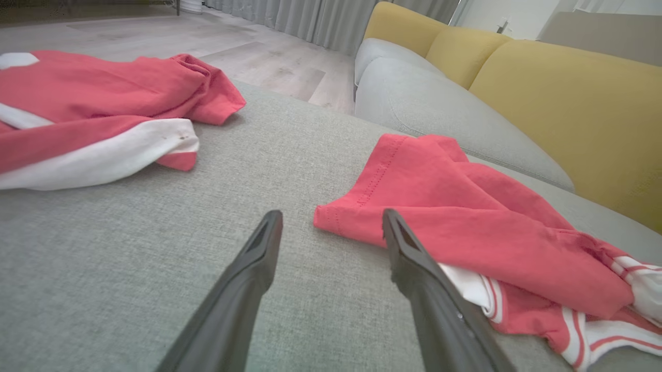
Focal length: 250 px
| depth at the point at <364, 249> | 17.7 centimetres |
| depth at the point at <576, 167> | 71.2 centimetres |
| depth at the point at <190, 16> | 234.6 centimetres |
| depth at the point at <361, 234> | 17.1 centimetres |
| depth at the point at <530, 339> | 16.1 centimetres |
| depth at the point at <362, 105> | 101.1 centimetres |
